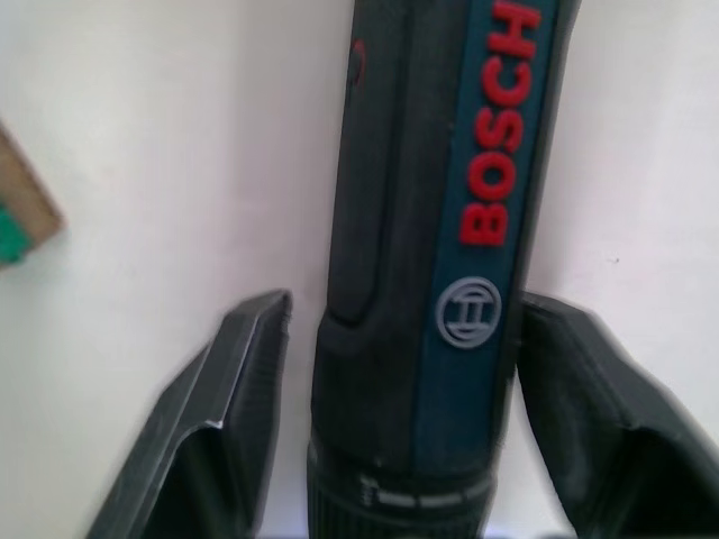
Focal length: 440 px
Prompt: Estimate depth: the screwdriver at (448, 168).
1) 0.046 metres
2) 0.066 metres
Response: 2

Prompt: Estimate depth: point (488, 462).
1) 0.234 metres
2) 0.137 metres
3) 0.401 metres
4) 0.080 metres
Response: 4

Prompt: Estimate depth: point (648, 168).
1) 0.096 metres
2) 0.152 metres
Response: 1

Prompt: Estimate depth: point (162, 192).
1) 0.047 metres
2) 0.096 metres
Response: 2

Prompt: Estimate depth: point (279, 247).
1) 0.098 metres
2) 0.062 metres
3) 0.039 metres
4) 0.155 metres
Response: 1

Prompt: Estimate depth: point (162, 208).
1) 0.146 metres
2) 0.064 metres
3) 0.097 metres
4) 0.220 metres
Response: 3

